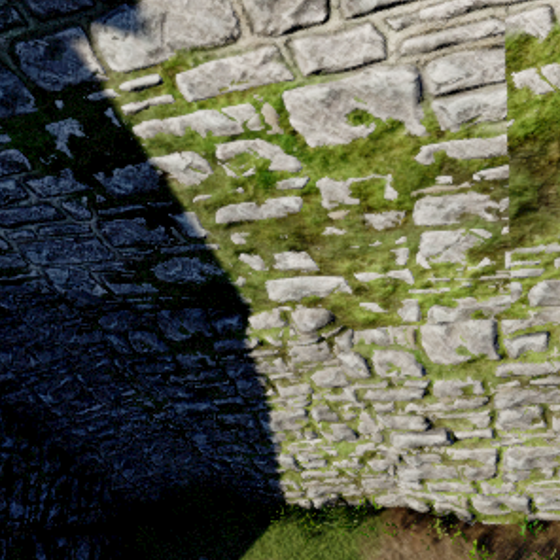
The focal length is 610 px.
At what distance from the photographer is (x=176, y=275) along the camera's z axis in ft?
25.6

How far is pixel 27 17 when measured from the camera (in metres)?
4.82

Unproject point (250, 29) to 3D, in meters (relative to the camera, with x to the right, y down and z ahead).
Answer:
(-0.25, -1.88, 4.73)

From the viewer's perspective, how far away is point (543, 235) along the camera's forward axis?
6328mm

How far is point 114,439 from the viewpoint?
445 inches

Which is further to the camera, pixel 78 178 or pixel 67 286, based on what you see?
pixel 67 286

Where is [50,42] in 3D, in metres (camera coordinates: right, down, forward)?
(-1.93, -1.96, 5.00)

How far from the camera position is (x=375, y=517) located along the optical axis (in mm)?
11569

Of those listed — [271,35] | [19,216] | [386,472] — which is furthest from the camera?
[386,472]

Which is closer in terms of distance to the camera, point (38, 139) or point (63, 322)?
point (38, 139)

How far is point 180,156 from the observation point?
5951 mm

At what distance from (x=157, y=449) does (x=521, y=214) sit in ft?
26.9

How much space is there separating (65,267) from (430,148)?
16.3ft

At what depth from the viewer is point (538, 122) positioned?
5.19 metres

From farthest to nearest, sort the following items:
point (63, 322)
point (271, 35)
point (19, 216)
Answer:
point (63, 322), point (19, 216), point (271, 35)

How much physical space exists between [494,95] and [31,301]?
6.81 m

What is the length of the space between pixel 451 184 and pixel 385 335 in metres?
2.88

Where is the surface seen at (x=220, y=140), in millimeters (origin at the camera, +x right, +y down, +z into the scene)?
(-587, -1282, 5727)

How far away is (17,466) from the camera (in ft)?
34.6

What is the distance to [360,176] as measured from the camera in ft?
19.4

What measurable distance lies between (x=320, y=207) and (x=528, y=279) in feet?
8.12

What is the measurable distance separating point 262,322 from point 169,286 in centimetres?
136

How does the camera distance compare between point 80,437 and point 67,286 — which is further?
point 80,437
